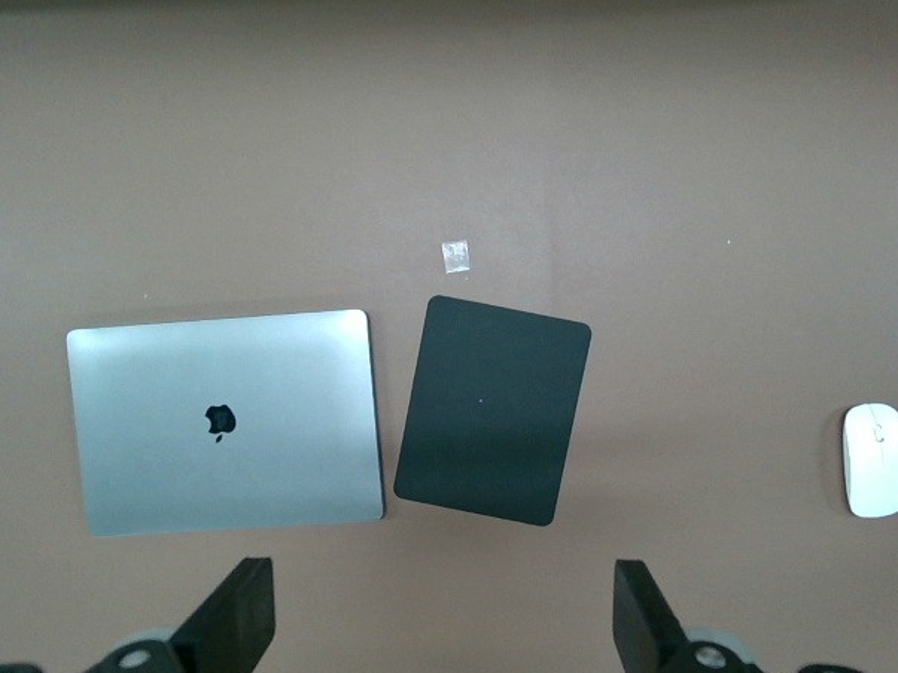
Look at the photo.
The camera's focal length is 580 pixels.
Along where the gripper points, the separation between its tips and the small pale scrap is 41.1 cm.
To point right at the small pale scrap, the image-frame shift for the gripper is up.
